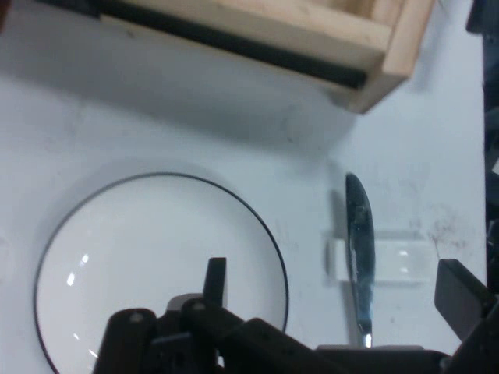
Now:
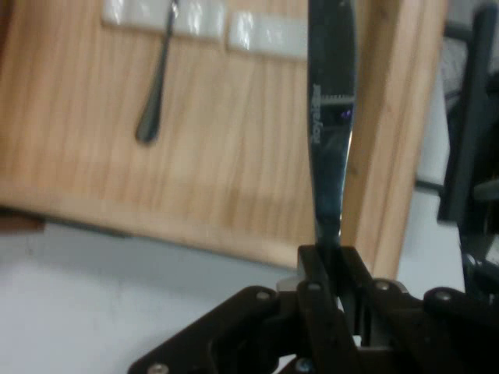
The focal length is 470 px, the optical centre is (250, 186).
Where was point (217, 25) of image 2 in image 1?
out of view
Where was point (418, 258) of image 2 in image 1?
[427, 100]
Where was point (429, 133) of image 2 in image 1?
out of view
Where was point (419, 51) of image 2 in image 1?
out of view
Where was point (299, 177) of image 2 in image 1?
out of view
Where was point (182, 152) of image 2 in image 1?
out of view
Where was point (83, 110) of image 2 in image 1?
out of view
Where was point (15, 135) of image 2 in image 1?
out of view
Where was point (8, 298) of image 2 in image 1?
out of view
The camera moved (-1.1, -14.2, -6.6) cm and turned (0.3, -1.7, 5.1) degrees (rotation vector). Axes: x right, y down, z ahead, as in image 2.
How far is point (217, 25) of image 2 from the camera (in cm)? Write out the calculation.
Match in image 1: out of view, so can't triangulate
Estimated depth: about 43.8 cm
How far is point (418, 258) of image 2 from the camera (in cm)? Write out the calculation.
Match in image 1: (427, 100)
Lens distortion: small
With the camera's turn undone = (427, 100) rotated by (-0.3, 1.7, -5.1) degrees = (435, 85)
Parallax in y = 85 - 258 = -173 px
Pixels from centre = 85 - 186 = -101 px
Depth = (focal length * move down - pixels from centre * move ahead) / parallax = (470 * (-14.2) - (-101) * (-6.6)) / (-173) = (-6674 - 666.6) / (-173) = -7340.6 / (-173) = 42.4 cm
